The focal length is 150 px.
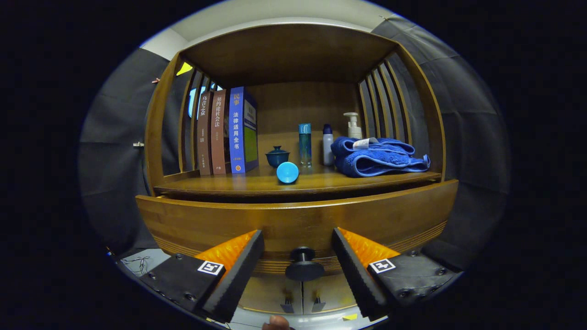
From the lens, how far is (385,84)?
0.979ft

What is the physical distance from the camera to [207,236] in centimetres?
14.0

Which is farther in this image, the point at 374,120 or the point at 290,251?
the point at 374,120

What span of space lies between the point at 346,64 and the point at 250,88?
371mm

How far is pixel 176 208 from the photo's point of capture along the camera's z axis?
136mm

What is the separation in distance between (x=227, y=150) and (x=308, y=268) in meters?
0.36

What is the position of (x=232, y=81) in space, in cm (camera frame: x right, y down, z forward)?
(-23.6, -37.2, 41.4)

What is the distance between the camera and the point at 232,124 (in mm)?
343

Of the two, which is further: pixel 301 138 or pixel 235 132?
pixel 301 138

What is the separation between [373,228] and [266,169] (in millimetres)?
332

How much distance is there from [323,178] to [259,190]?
0.353ft

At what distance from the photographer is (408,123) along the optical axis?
0.865ft

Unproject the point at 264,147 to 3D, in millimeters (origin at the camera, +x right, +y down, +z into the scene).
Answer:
(-118, -97, 521)

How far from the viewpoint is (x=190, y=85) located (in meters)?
0.25

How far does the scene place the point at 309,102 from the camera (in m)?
0.50

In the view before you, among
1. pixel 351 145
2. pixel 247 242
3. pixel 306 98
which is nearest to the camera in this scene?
pixel 247 242

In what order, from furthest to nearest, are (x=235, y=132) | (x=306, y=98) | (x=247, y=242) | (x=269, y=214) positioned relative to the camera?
(x=306, y=98) → (x=235, y=132) → (x=269, y=214) → (x=247, y=242)

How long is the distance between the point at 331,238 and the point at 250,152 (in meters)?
0.36

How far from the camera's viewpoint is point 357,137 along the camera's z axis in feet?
1.38

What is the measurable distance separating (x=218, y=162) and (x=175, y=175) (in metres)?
0.13

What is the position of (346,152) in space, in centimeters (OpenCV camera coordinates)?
(8.8, -3.9, 26.0)

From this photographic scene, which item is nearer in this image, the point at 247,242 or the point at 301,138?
the point at 247,242

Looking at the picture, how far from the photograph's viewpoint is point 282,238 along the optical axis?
0.463 ft
